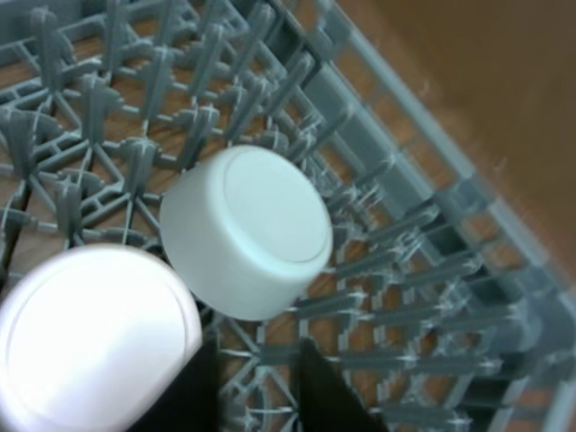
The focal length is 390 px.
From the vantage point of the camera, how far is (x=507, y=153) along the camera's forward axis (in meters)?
0.523

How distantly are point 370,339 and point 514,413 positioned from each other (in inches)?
4.46

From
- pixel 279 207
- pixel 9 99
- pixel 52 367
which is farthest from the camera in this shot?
pixel 9 99

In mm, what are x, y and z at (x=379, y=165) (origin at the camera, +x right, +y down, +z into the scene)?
(83, -47, 364)

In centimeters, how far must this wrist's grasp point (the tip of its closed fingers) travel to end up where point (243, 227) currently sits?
11.8

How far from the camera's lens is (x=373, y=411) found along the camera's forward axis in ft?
1.015

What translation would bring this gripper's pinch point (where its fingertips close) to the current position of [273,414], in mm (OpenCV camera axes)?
(-3, 106, 180)

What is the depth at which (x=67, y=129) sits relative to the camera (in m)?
0.286

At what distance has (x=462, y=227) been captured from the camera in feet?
1.160

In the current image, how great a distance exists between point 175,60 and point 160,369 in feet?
0.878

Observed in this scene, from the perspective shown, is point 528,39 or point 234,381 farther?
point 528,39

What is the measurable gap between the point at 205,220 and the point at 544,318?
29.6 centimetres

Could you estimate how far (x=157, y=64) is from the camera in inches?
10.72

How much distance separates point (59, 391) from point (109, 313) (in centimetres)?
3.9

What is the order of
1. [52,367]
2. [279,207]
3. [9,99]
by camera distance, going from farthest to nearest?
[9,99], [279,207], [52,367]

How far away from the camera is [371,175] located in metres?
0.370

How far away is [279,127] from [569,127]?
33.7cm

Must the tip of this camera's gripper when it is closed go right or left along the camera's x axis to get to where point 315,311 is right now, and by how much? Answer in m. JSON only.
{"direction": "right", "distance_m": 0.029}

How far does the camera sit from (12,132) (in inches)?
9.75

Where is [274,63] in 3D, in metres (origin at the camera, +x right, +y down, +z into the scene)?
(-0.014, -0.152, 0.386)

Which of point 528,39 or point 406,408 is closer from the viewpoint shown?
point 406,408

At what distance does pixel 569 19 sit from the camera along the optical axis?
0.406 metres

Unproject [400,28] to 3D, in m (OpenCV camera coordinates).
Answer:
(0.150, -0.253, 0.533)

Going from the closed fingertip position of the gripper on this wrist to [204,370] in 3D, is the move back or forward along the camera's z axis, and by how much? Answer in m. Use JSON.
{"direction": "back", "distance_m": 0.021}

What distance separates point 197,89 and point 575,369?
37.4 cm

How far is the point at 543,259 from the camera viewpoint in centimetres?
33.5

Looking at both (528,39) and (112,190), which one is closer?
(112,190)
